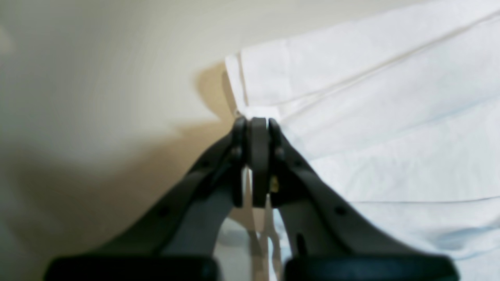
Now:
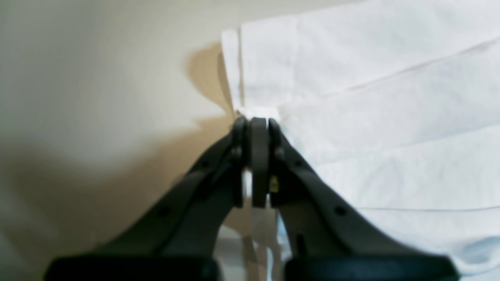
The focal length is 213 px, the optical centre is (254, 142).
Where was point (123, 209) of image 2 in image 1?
[139, 204]
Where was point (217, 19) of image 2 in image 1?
[220, 42]
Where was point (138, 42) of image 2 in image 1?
[153, 61]
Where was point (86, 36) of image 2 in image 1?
[108, 55]
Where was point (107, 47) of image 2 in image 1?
[126, 65]
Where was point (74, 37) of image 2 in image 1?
[97, 56]
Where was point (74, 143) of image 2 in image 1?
[97, 147]
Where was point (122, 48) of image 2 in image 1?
[139, 66]
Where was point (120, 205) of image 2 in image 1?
[137, 200]
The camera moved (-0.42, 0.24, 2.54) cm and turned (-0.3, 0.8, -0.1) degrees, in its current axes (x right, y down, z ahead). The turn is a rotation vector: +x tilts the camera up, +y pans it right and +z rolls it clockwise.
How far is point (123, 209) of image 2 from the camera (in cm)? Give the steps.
In image 1: (139, 204)
Lens distortion: small
Corrected for the turn = (139, 204) rotated by (0.3, -0.8, 0.1) degrees = (135, 203)
Disparity in x = 135 - 123 = 12 px
Pixels from centre = 135 - 254 = -119 px
Depth = (focal length × move right - pixels from centre × move ahead) / disparity = (213 × (-0.42) - (-119) × 2.54) / 12 = (-89.46 - (-302.26)) / 12 = 212.8 / 12 = 17.7 cm
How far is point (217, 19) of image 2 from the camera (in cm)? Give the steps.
In image 1: (220, 42)
Lens distortion: small
Corrected for the turn = (220, 42) rotated by (0.3, -0.8, 0.1) degrees = (217, 40)
Disparity in y = 40 - 19 = 21 px
Pixels from centre = 40 - 142 = -102 px
Depth = (focal length × move down - pixels from centre × move ahead) / disparity = (213 × 0.24 - (-102) × 2.54) / 21 = (51.12 - (-259.08)) / 21 = 310.2 / 21 = 14.8 cm
